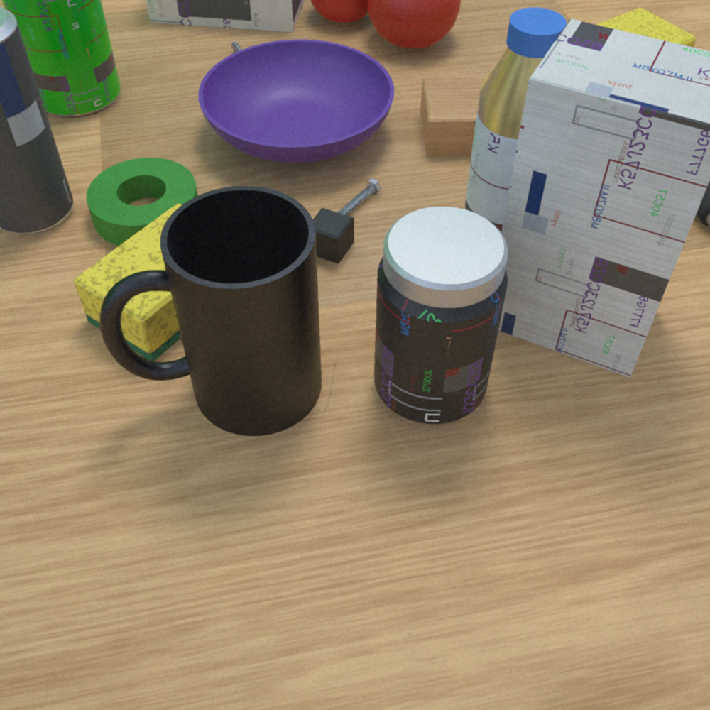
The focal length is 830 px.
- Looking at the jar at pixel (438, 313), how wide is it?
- about 0.059 metres
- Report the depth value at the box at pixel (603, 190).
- about 0.390 metres
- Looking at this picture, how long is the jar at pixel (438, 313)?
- about 0.112 metres
